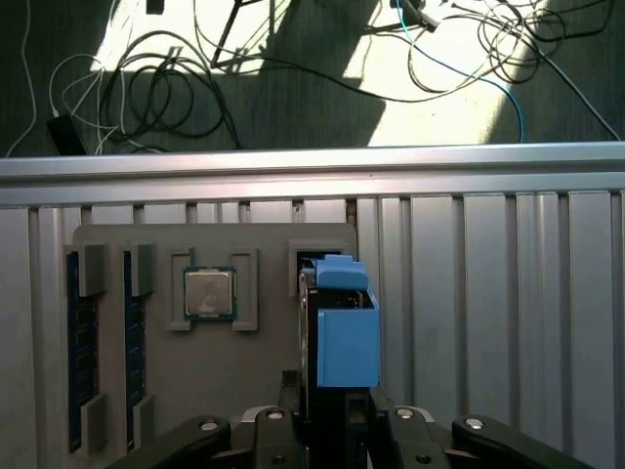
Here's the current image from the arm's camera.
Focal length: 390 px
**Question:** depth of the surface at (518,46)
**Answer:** 111.0 centimetres

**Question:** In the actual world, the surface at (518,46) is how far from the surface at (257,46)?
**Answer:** 75.8 centimetres

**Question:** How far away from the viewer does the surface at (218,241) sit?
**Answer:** 27.8 centimetres

